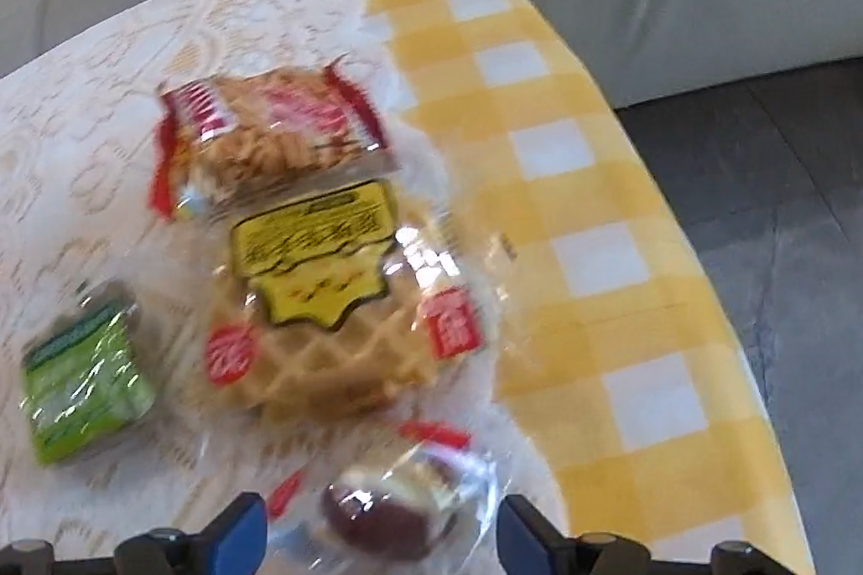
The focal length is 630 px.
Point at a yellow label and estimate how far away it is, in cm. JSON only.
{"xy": [311, 255], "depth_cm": 20.1}
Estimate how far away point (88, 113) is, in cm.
31.9
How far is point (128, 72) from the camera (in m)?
0.327
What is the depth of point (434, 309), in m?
0.186
